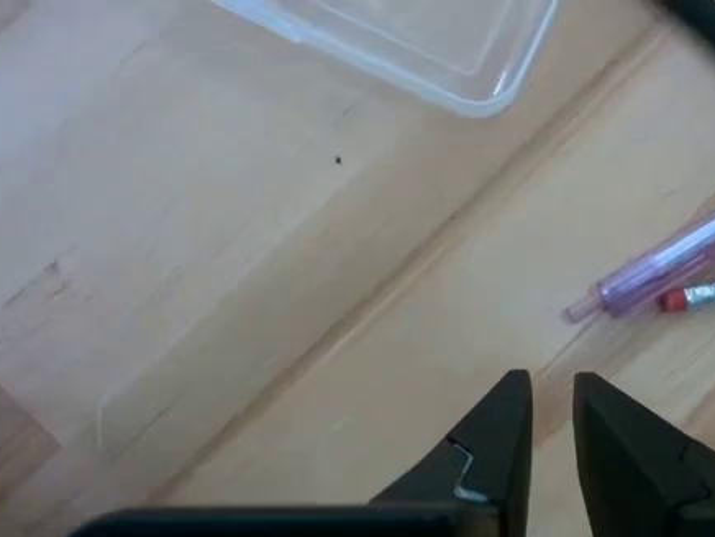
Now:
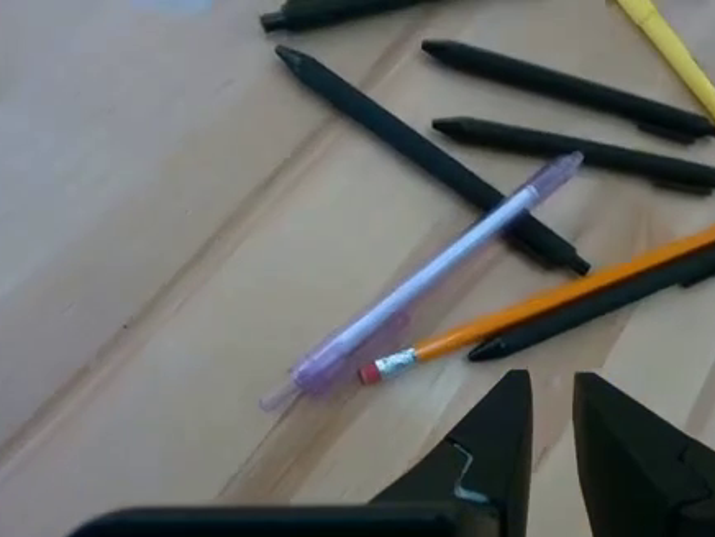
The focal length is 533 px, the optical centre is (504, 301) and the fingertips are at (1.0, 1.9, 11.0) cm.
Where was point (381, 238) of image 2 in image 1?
[700, 160]
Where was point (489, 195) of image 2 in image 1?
out of view
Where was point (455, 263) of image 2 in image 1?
out of view
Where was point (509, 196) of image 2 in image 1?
out of view
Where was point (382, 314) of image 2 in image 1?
[695, 242]
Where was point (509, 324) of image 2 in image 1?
out of view
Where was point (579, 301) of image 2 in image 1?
out of view
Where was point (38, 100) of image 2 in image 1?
out of view
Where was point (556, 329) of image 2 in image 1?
out of view
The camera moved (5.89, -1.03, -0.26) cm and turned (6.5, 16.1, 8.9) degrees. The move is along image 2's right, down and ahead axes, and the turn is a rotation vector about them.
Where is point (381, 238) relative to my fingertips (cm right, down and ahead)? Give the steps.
In image 1: (700, 160)
Lens distortion: small
Without the rotation = (700, 160) rotated by (-6.5, -16.1, -8.9) degrees = (523, 214)
Shift in x = 523 − 381 = 142 px
Pixels from centre = 523 − 504 = 19 px
Depth = (focal length × move right − pixels from centre × move ahead) / shift = (533 × 5.89 − 19 × (-0.26)) / 142 = (3139.37 − (-4.94)) / 142 = 3144.31 / 142 = 22.1 cm
Right of the camera = (x − centre x) × depth / focal length = (381 − 504) × 22.1 / 533 = -5.1 cm
Down from the camera = (y − centre y) × depth / focal length = (238 − 301) × 22.1 / 533 = -2.6 cm
From the fingertips = (right, down, depth) − fingertips = (-5.1, -2.6, 22.1) − (1.0, 1.9, 11.0) = (-6.1, -4.5, 11.1) cm
Would closing now pinch that exact spot? no
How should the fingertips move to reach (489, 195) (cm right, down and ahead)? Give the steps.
In image 1: out of view, so can't triangulate
Depth by eye ≈ 23.1 cm
Right of the camera = (x − centre x) × depth / focal length = (489 − 504) × 23.1 / 533 = -0.7 cm
Down from the camera = (y − centre y) × depth / focal length = (195 − 301) × 23.1 / 533 = -4.6 cm
From the fingertips = (right, down, depth) − fingertips = (-0.7, -4.6, 23.1) − (1.0, 1.9, 11.0) = (-1.7, -6.5, 12.1) cm
Would closing now pinch that exact spot? no
